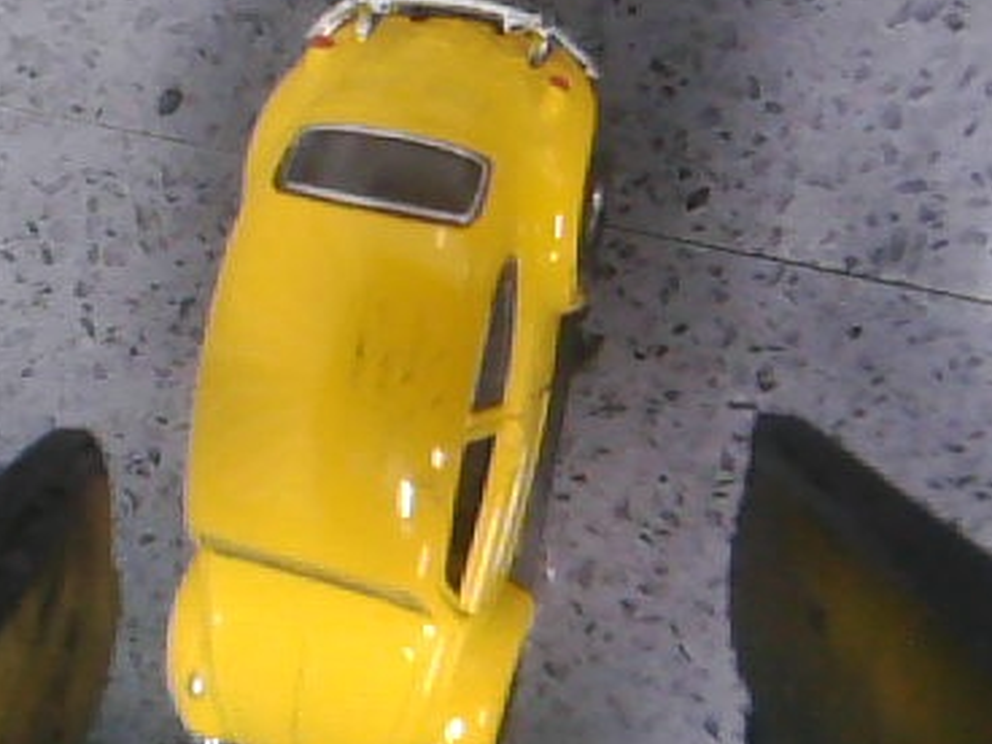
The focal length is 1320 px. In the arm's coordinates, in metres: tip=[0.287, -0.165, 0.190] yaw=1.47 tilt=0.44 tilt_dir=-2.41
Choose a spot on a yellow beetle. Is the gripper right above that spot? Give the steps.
Yellow beetle: pixel (400, 284)
Where the gripper would land: (531, 454)
Error right in the picture ≈ -0.012 m
Error up in the picture ≈ 0.021 m
Picture right, in the arm's axes = (cos(yaw), sin(yaw)) = (cos(1.47), sin(1.47)) = (0.101, 0.995)
Picture up, in the arm's axes = (-sin(yaw), cos(yaw)) = (-0.995, 0.101)
Move = error right · picture right + error up · picture up = -0.012 · (0.101, 0.995) + 0.021 · (-0.995, 0.101) = (-0.022, -0.010) m
Goal = tip + move = (0.287, -0.165) + (-0.022, -0.010) = (0.265, -0.175) m
Distance to move = √((-0.022)² + (-0.010)²) = 0.024 m
Lined up (within 0.02 m)? 0.024 ≥ 0.02, so no
